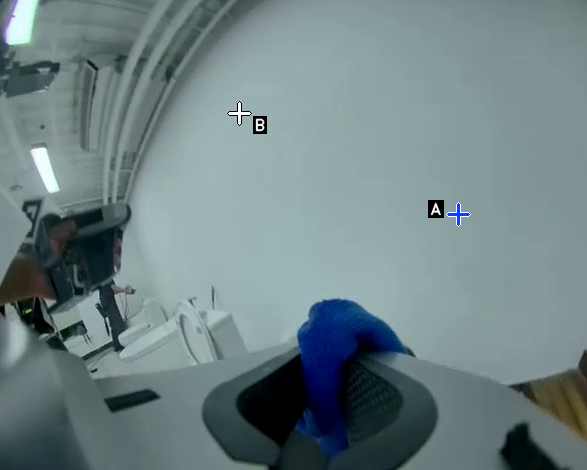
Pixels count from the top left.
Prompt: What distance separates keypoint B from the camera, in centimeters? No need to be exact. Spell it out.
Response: ninety-six centimetres

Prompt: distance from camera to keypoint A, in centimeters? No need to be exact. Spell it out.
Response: forty-six centimetres

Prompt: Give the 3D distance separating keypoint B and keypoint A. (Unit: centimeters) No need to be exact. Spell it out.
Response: one hundred nineteen centimetres

